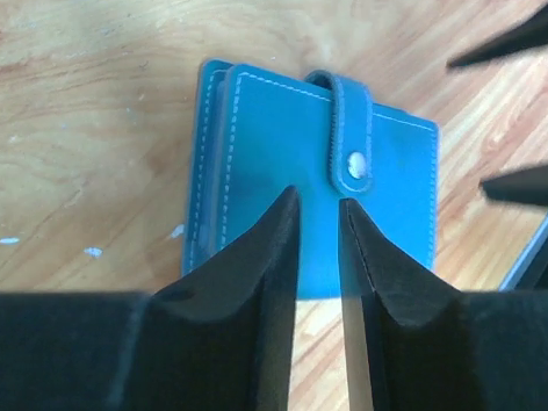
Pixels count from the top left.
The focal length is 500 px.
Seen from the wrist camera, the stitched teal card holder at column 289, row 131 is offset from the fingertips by 0.010 metres left.
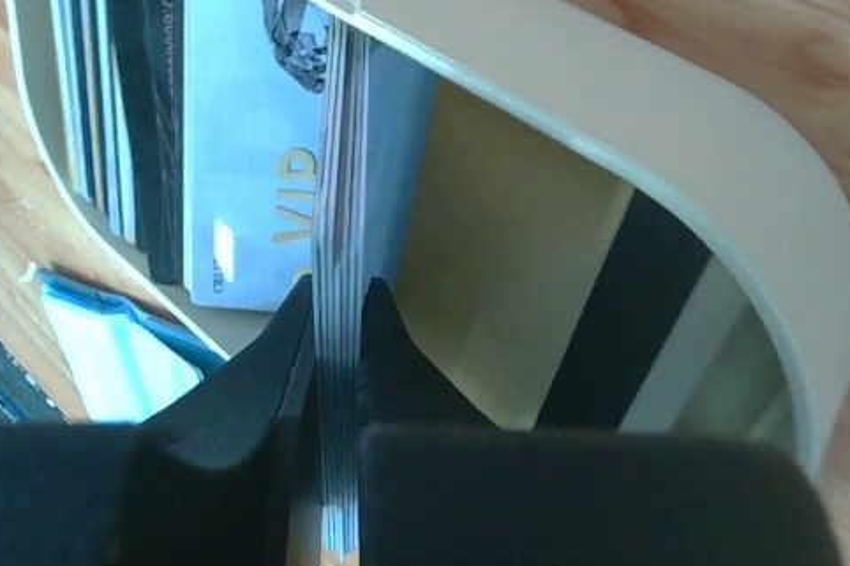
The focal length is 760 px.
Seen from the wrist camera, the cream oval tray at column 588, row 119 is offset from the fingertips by 0.032 metres right.
